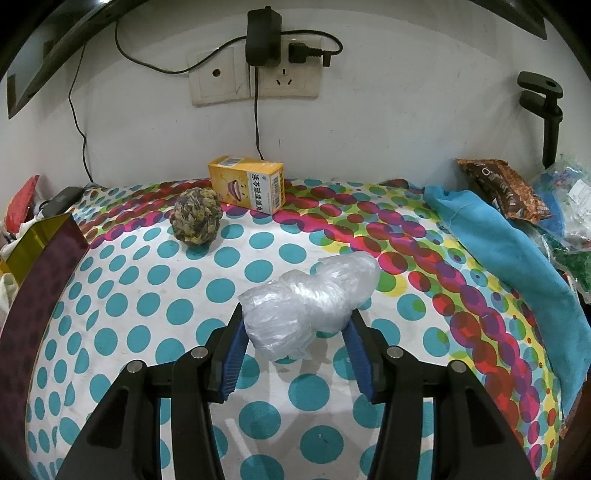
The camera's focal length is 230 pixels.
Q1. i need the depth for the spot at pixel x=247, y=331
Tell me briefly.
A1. Roughly 94 millimeters from the viewpoint.

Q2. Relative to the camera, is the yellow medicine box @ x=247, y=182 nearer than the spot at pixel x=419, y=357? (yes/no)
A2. No

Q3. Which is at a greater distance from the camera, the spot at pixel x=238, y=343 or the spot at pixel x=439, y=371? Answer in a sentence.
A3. The spot at pixel x=238, y=343 is further.

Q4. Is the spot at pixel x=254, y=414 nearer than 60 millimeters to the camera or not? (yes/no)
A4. No

